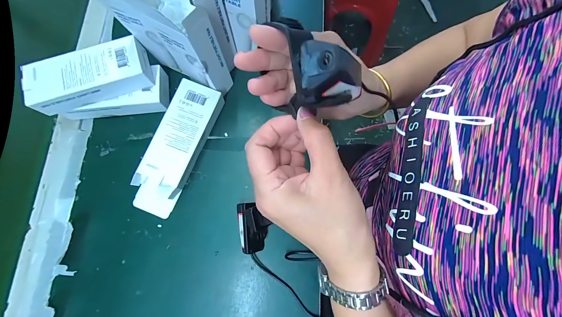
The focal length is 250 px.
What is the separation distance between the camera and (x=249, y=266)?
0.372 metres

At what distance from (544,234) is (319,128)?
136mm

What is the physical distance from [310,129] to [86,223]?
398mm

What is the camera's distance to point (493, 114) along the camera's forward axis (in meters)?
0.168

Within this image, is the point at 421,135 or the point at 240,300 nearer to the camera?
the point at 421,135

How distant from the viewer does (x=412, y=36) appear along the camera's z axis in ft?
4.336

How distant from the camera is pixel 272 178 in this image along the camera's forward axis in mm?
185

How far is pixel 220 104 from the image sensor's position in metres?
0.421

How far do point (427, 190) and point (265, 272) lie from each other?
26.6 cm

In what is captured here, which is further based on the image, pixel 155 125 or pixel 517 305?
pixel 155 125

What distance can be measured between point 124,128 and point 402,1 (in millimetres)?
1500

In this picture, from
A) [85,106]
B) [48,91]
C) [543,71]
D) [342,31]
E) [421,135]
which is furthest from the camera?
[342,31]

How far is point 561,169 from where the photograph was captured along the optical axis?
0.426ft

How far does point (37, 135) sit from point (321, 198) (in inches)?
22.53

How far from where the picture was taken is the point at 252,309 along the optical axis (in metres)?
0.359

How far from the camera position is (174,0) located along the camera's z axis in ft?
0.900

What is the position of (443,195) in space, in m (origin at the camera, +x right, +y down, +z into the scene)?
(0.116, 0.027, 0.178)

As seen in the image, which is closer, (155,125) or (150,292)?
(150,292)

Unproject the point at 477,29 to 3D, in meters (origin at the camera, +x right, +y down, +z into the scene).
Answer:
(0.256, -0.168, 0.325)

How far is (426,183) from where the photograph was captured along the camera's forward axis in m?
0.193

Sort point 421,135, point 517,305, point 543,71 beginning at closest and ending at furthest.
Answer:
point 517,305, point 543,71, point 421,135

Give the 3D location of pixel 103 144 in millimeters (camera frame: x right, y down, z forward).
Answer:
(-293, -23, 412)

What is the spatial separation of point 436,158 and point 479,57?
9.6 cm
